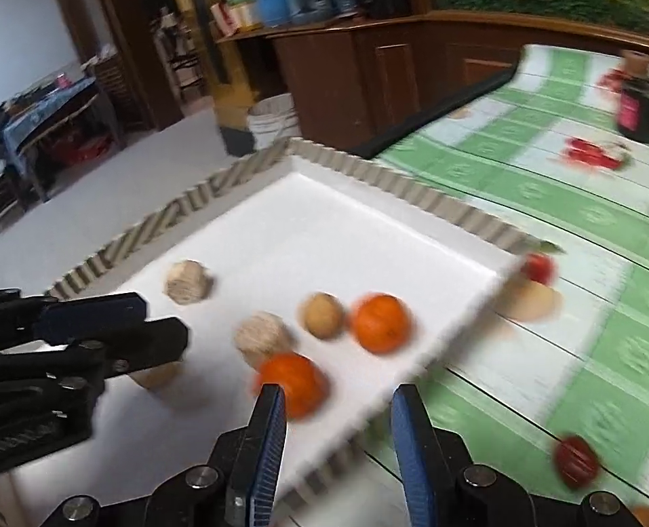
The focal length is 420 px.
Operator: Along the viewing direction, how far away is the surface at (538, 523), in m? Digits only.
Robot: 0.061
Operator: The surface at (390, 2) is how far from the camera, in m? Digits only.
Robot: 1.197
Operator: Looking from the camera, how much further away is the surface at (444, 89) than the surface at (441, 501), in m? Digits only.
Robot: 1.277
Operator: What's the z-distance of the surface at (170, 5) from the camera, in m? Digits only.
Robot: 3.594
